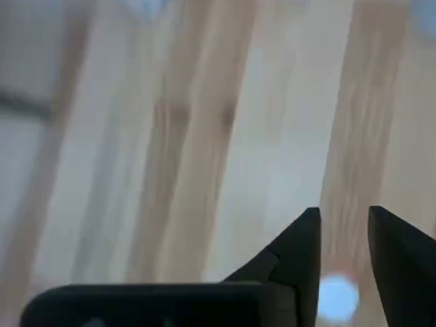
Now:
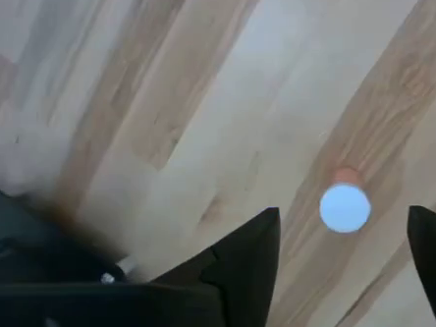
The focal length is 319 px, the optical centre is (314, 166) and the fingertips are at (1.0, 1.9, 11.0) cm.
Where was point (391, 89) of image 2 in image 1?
[345, 188]
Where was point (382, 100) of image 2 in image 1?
[342, 200]
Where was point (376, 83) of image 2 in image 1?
[333, 189]
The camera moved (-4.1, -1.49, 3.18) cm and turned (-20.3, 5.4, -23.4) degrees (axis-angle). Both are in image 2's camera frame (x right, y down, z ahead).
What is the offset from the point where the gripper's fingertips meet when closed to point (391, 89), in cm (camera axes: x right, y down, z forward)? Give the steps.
In image 1: (345, 188)
Lens distortion: small
With the camera's turn undone = (345, 188) rotated by (20.3, -5.4, 23.4) degrees = (328, 81)
Shift in x = 328 - 391 = -63 px
Pixels from centre = 328 - 314 = 14 px
Depth = (focal length * move right - pixels from centre * move ahead) / shift = (319 * (-4.1) - 14 * 3.18) / (-63) = (-1307.9 - 44.52) / (-63) = -1352.42 / (-63) = 21.5 cm
Right of the camera = (x - centre x) * depth / focal length = (391 - 314) * 21.5 / 319 = 5.2 cm
Down from the camera = (y - centre y) * depth / focal length = (89 - 166) * 21.5 / 319 = -5.2 cm
From the fingertips = (right, down, depth) - fingertips = (5.2, -5.2, 21.5) - (1.0, 1.9, 11.0) = (4.2, -7.1, 10.5) cm
Between the fingers? no
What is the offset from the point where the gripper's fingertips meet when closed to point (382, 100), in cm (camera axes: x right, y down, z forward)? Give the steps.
In image 1: (342, 200)
Lens distortion: small
With the camera's turn undone = (342, 200) rotated by (20.3, -5.4, 23.4) degrees = (320, 91)
Shift in x = 320 - 382 = -62 px
Pixels from centre = 320 - 314 = 6 px
Depth = (focal length * move right - pixels from centre * move ahead) / shift = (319 * (-4.1) - 6 * 3.18) / (-62) = (-1307.9 - 19.08) / (-62) = -1326.98 / (-62) = 21.4 cm
Right of the camera = (x - centre x) * depth / focal length = (382 - 314) * 21.4 / 319 = 4.6 cm
Down from the camera = (y - centre y) * depth / focal length = (100 - 166) * 21.4 / 319 = -4.4 cm
From the fingertips = (right, down, depth) - fingertips = (4.6, -4.4, 21.4) - (1.0, 1.9, 11.0) = (3.6, -6.3, 10.4) cm
Between the fingers? no
